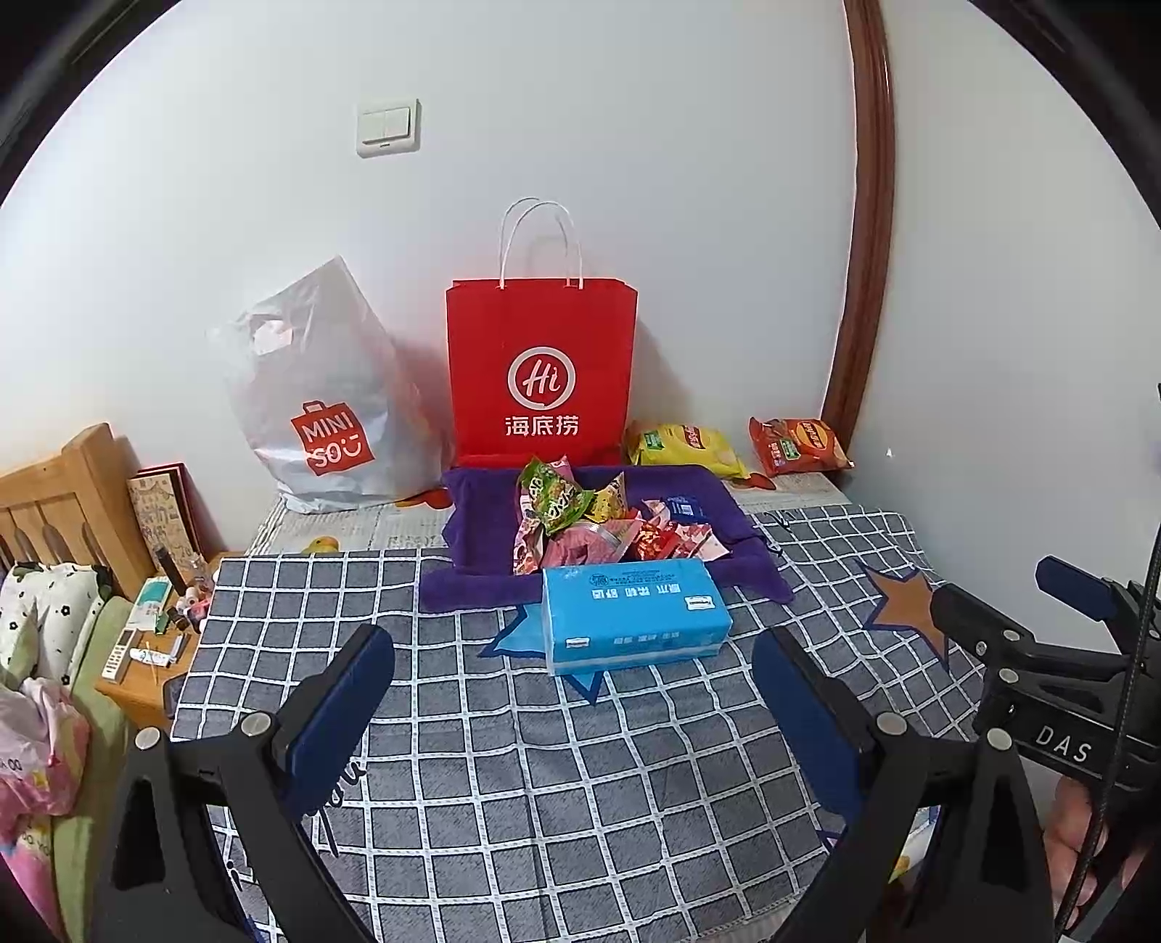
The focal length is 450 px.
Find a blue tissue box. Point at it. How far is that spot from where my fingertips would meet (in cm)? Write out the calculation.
Where the fingertips would meet: at (572, 620), depth: about 13.1 cm
Blue tissue box: at (606, 616), depth: about 35.5 cm
Ahead = object depth - fingertip depth = 35.5 - 13.1 = 22.4 cm
Right of the fingertips: about 2.8 cm
Down from the fingertips: about 5.7 cm
Straight-line distance = sqrt(ahead^2 + right^2 + down^2) = sqrt(22.4^2 + 2.8^2 + 5.7^2) = 23.3 cm
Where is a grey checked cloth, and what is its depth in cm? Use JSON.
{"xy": [501, 806], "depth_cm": 26.0}
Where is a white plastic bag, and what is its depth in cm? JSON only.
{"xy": [324, 404], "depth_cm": 45.5}
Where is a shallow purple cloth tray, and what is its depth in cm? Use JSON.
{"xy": [481, 525], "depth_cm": 50.5}
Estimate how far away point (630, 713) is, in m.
0.34
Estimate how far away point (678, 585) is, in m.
0.39
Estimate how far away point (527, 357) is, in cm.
52.3
